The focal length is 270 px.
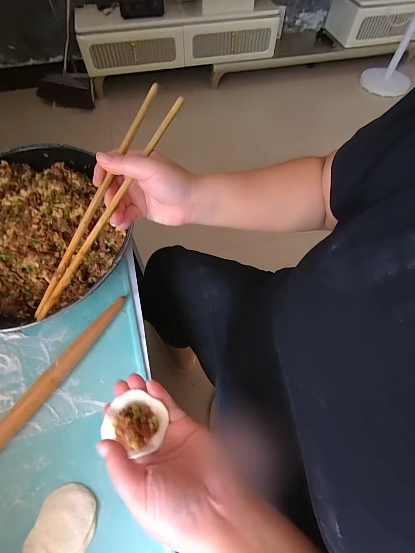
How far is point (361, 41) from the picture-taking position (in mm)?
1778

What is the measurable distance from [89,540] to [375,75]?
257.1 cm

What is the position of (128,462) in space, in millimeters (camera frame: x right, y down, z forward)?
(-60, 140, 203)

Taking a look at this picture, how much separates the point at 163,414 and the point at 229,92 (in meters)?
2.35

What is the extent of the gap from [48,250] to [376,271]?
417 mm

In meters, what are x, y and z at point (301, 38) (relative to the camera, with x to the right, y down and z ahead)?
(0.646, -1.647, 1.864)

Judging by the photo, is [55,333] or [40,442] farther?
[55,333]

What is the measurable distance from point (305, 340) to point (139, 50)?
201.3cm

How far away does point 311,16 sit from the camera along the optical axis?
1856 millimetres

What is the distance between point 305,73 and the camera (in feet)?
6.45

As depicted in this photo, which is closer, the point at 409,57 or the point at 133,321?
the point at 133,321

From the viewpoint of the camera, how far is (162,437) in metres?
0.24

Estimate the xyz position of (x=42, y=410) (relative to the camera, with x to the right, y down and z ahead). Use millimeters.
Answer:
(-222, 180, 362)

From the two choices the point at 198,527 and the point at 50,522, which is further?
the point at 50,522

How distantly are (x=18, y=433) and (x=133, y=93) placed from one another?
2.07 m

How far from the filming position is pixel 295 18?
1821 mm

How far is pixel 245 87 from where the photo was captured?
6.571ft

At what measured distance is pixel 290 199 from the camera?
1.096 ft

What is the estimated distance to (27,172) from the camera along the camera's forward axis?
452 millimetres

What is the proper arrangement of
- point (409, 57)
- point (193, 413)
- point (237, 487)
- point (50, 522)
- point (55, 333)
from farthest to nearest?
point (409, 57)
point (193, 413)
point (55, 333)
point (50, 522)
point (237, 487)

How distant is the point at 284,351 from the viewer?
23.7cm

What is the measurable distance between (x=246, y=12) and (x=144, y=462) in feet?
6.95

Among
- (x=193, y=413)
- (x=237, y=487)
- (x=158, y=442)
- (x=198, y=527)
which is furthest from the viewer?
(x=193, y=413)
